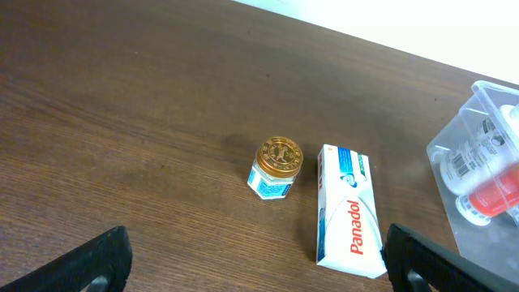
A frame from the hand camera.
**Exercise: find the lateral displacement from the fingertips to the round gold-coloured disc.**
Right by 0.7 inches

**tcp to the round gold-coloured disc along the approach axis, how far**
5.0 inches

